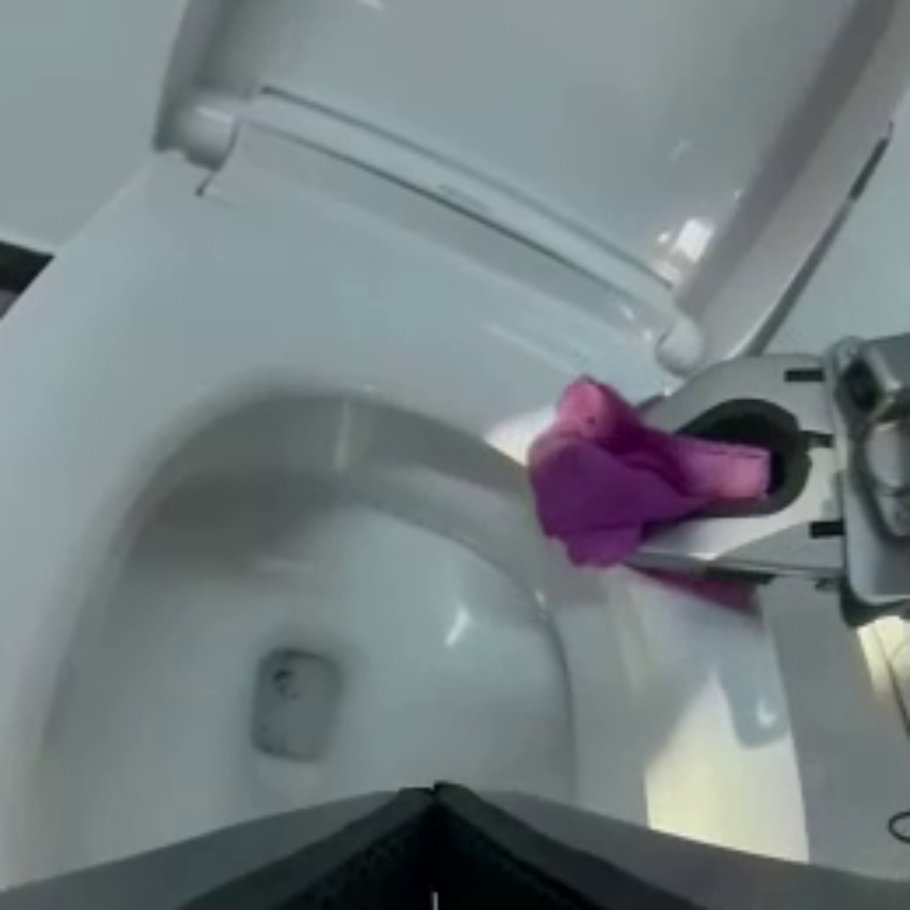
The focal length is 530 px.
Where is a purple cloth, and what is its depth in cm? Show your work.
Location: (607, 470)
Edges: (613, 565), (666, 431)
Size in pixels = sqrt((666 - 613)**2 + (565 - 431)**2) = 144 px
Physical size ~ 5.8 cm
Distance from the camera = focal length * physical size / size in pixels = 530 * 5.8 / 144 = 21.3 cm
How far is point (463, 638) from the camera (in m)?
0.40
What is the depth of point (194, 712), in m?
0.39
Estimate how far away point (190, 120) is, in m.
0.25
